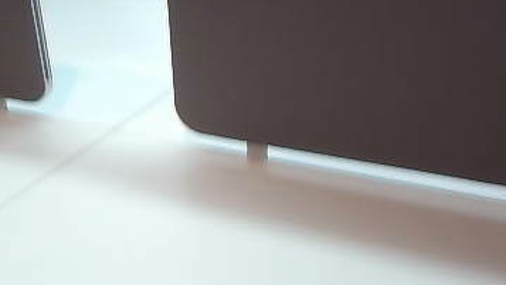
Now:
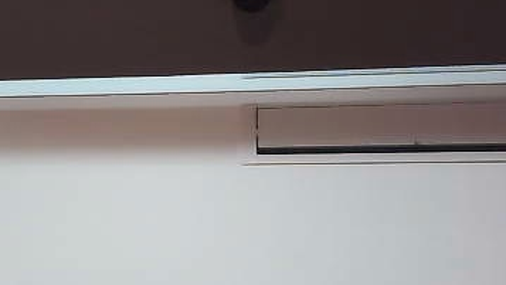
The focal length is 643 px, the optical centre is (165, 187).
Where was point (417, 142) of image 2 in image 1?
out of view
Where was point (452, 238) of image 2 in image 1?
out of view
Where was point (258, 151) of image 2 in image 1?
out of view
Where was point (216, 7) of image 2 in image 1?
out of view
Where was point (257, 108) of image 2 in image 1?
out of view
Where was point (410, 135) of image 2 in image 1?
out of view
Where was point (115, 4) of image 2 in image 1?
[446, 112]
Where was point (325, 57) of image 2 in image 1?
out of view
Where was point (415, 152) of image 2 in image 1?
out of view
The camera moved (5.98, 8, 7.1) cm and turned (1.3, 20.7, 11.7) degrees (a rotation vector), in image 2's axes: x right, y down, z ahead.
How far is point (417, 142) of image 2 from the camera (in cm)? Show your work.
Same point in image 1: out of view, so can't triangulate
Depth by eye ≈ 49.9 cm
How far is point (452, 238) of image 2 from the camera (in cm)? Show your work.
Same point in image 1: out of view, so can't triangulate
Depth by eye ≈ 39.0 cm
